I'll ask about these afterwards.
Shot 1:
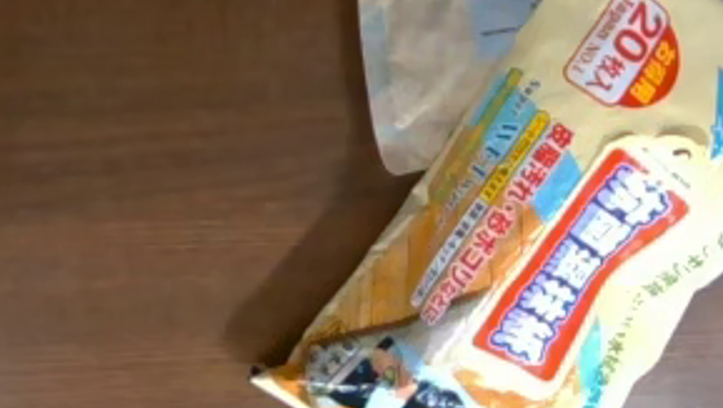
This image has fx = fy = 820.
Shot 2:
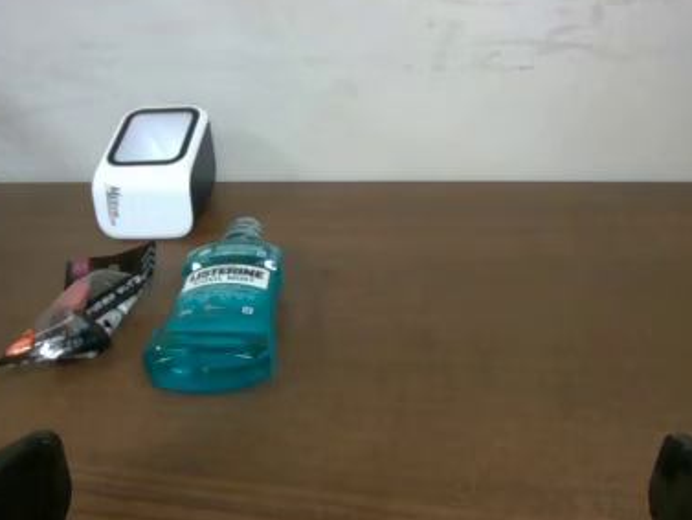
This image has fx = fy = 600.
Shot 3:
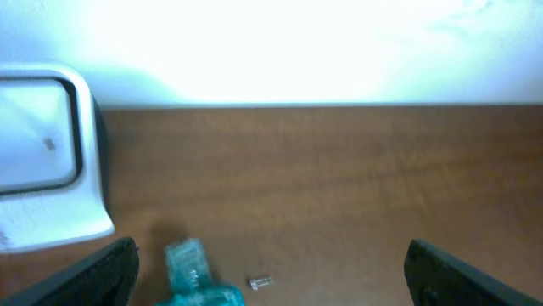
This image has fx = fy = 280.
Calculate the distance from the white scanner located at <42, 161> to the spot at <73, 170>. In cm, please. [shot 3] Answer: Close to 2.0 centimetres.
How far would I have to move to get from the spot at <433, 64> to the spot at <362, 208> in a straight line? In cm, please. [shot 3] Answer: The distance is about 21.3 centimetres.
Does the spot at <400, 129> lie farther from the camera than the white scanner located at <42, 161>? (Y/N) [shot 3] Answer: Y
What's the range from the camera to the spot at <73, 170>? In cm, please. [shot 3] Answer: Approximately 20.0 centimetres.
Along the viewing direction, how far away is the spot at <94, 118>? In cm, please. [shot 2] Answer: Looks like 64.7 centimetres.
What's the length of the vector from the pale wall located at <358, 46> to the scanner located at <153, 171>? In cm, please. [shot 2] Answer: Just about 22.9 centimetres.
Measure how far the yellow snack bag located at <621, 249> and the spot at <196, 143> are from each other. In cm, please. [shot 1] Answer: approx 15.8 centimetres
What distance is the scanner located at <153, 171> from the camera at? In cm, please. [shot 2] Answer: It's about 52.1 centimetres away.
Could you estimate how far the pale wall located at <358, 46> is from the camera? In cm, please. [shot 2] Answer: Somewhere near 57.3 centimetres.
